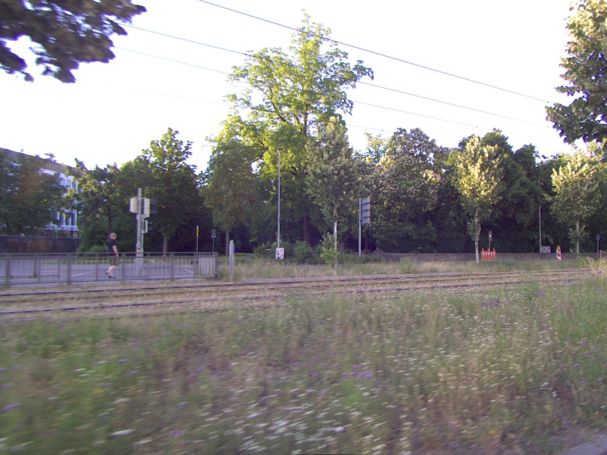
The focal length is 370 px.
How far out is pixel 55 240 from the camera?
169ft

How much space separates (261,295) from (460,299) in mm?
4726

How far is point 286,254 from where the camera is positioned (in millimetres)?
29956

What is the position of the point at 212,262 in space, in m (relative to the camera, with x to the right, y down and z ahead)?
(-3.23, 1.21, 13.53)

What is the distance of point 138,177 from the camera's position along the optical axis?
111 ft

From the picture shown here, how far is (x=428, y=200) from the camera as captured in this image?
115 ft

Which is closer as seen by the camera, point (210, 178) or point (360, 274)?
point (360, 274)

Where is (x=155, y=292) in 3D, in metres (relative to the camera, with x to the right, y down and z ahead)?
(-3.82, 1.63, 9.97)

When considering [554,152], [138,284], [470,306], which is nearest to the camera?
[470,306]

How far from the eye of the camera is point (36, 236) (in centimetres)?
4861

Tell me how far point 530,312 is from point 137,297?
864cm

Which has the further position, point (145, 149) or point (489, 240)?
point (489, 240)

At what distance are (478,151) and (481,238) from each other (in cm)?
1968

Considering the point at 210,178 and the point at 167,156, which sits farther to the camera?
the point at 167,156

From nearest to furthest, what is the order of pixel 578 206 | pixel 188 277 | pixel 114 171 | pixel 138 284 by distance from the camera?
pixel 138 284 < pixel 188 277 < pixel 578 206 < pixel 114 171

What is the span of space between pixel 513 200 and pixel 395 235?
13.9m

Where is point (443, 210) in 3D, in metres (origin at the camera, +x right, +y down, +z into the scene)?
(15.63, -1.83, 40.75)

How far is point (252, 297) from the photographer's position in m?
9.31

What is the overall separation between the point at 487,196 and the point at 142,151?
29328mm

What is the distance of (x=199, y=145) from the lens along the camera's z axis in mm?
37604

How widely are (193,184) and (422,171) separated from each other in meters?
21.4

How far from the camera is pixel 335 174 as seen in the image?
59.2 feet

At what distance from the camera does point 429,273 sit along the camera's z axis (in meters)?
15.7
